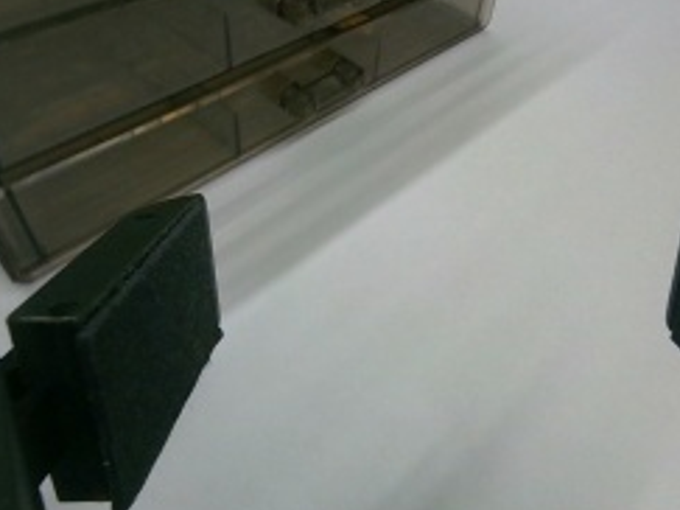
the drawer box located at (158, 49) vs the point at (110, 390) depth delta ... 9.6 cm
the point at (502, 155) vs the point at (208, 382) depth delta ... 7.0 cm
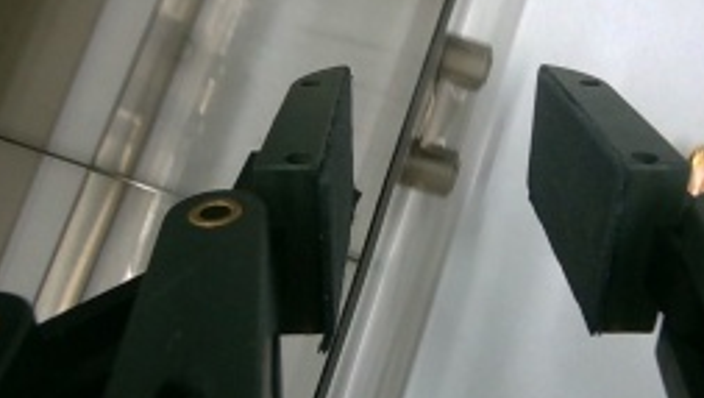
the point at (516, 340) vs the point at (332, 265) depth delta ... 5.7 cm
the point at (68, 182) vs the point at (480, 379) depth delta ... 2.3 cm
